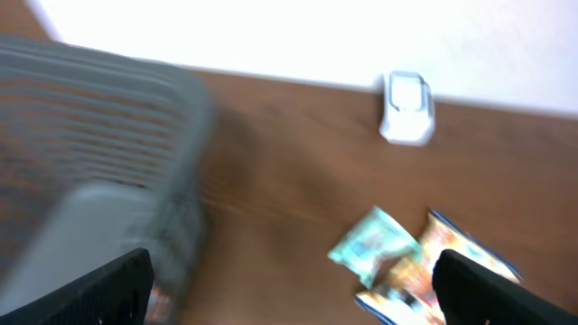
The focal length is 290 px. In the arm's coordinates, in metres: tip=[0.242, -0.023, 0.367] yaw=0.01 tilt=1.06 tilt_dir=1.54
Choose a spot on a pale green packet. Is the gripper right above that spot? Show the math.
Pale green packet: pixel (377, 240)
Where the gripper would land: below the picture
Offset right in the picture ≈ 0.177 m
Offset up in the picture ≈ 0.146 m
Picture right, in the arm's axes = (cos(yaw), sin(yaw)) = (cos(0.01), sin(0.01)) = (1.000, 0.010)
Picture up, in the arm's axes = (-sin(yaw), cos(yaw)) = (-0.010, 1.000)
Move = offset right · picture right + offset up · picture up = 0.177 · (1.000, 0.010) + 0.146 · (-0.010, 1.000) = (0.176, 0.148) m
New position = tip + move = (0.242, -0.023) + (0.176, 0.148) = (0.418, 0.125) m
Distance to move = √(0.176² + 0.148²) = 0.230 m
Lined up (within 0.02 m)? 0.230 ≥ 0.02, so no
